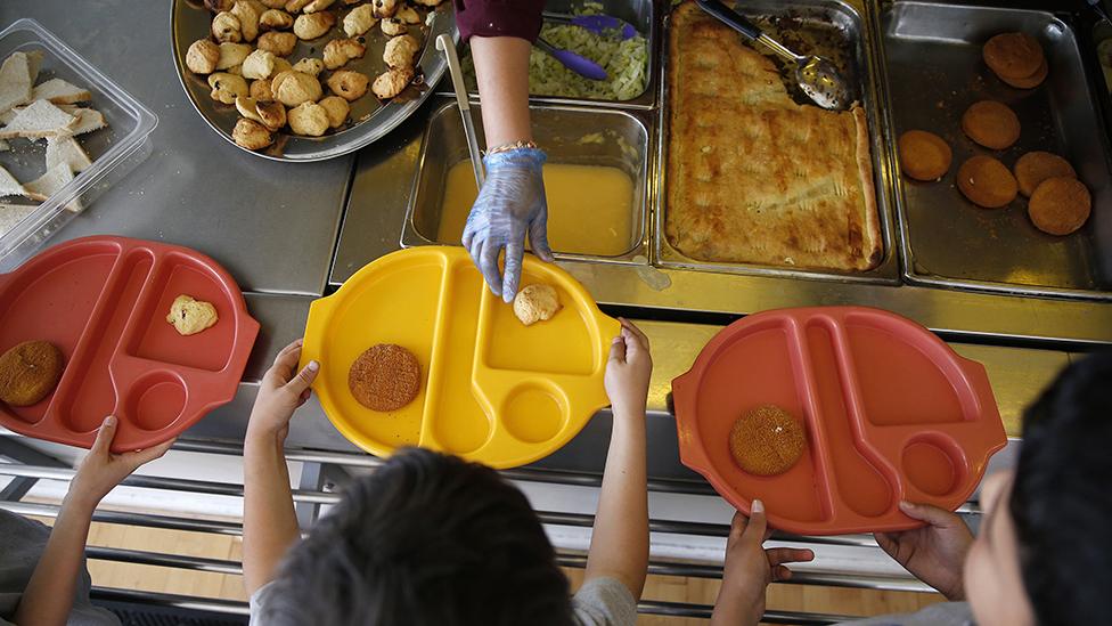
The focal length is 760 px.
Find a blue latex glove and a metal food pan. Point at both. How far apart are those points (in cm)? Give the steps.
Blue latex glove: at (508, 218), depth ≈ 83.8 cm
Metal food pan: at (561, 148), depth ≈ 110.0 cm
Difference in the image plane ≈ 14.6 cm
Depth difference = 110.0 - 83.8 = 26.2 cm
Straight-line distance = √(difference in the image plane² + depth difference²) = √(14.6² + 26.2²) = 30.0 cm
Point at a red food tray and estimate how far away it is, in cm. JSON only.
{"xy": [843, 414], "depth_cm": 83.2}
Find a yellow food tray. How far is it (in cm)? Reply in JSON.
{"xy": [462, 358], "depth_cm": 86.6}
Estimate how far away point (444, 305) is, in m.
0.870
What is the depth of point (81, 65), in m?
1.041
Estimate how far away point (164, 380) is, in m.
0.840
